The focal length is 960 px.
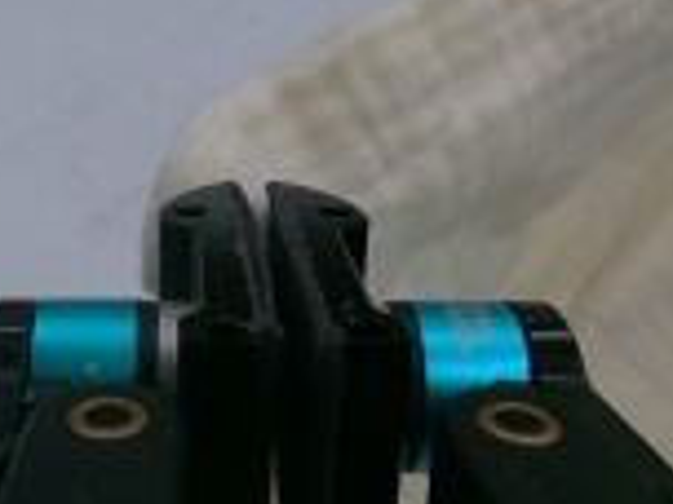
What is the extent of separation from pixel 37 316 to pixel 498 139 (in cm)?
12.6

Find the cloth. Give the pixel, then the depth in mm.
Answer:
(551, 68), 200 mm

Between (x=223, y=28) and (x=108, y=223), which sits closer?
(x=108, y=223)

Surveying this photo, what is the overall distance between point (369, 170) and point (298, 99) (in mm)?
19

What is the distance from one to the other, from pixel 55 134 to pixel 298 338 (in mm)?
184

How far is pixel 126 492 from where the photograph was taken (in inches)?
2.44

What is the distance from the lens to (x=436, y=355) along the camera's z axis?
8.4cm

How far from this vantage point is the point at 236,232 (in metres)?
0.099

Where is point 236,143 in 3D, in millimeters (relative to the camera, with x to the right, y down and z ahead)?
(-17, -18, 160)

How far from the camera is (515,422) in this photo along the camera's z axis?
0.247 ft

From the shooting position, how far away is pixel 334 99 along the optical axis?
6.64 inches

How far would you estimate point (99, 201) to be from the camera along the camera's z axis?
0.240 m

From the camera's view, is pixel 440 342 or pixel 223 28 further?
pixel 223 28

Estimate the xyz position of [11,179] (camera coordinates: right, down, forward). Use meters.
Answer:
(-0.084, -0.019, 0.238)

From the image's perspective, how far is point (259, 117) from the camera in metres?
0.162

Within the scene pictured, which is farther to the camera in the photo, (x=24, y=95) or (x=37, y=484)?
(x=24, y=95)

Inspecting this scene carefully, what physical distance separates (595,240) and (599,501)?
0.711 feet

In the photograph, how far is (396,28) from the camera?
0.176 metres
